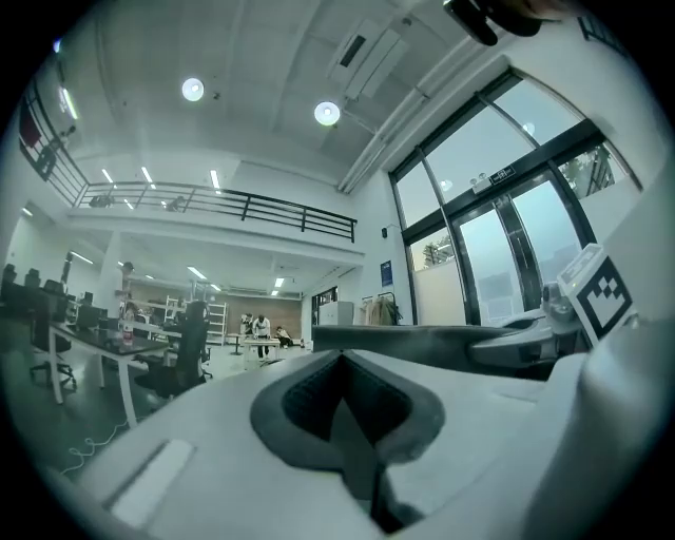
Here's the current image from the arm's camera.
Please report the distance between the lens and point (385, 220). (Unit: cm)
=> About 298 centimeters
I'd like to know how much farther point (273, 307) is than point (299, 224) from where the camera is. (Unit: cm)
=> About 305 centimeters
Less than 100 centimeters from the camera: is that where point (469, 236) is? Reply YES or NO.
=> NO
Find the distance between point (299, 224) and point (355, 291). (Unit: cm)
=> About 201 centimeters
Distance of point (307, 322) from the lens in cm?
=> About 653 centimeters
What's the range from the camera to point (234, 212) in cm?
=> About 274 centimeters
